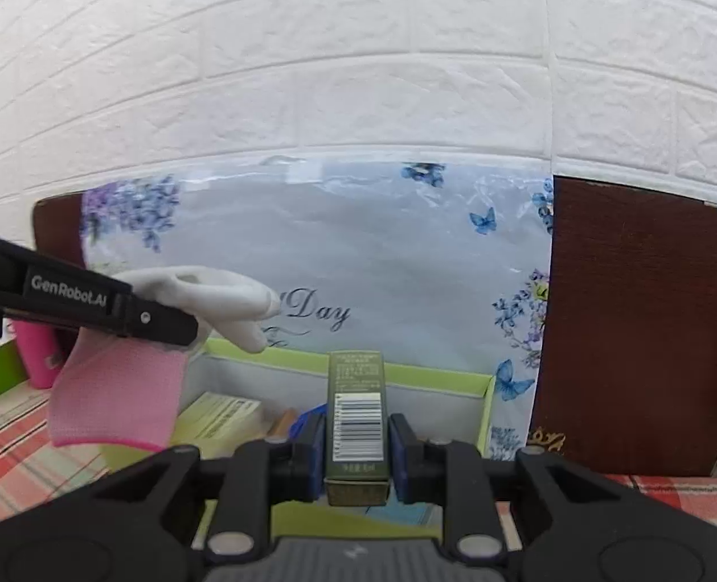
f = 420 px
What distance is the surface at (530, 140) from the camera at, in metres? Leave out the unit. 0.281
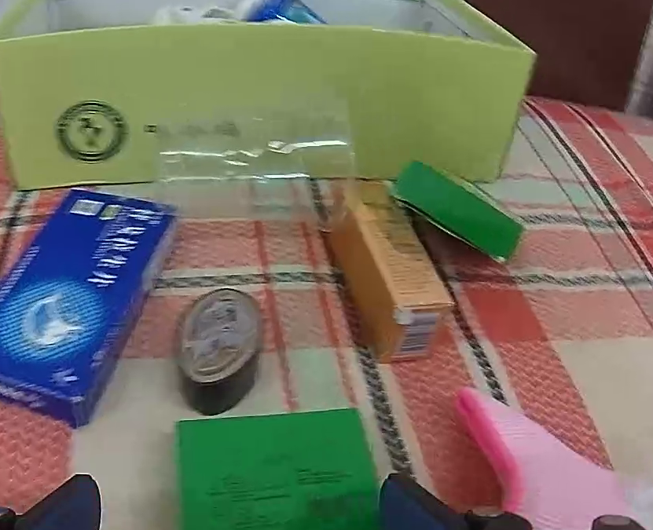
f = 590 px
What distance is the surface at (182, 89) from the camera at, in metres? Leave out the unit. 0.265
